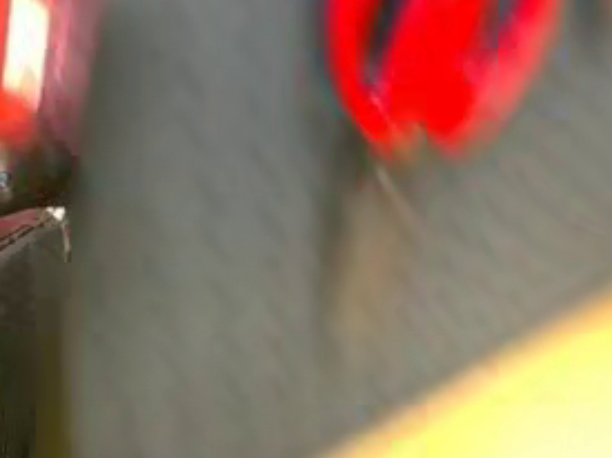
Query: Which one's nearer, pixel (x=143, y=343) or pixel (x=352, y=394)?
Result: pixel (x=143, y=343)
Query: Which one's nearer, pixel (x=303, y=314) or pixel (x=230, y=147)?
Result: pixel (x=230, y=147)
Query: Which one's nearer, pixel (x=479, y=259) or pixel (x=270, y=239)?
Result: pixel (x=270, y=239)
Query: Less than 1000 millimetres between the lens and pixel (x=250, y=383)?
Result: yes
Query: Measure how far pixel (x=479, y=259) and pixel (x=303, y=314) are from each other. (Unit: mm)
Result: 107
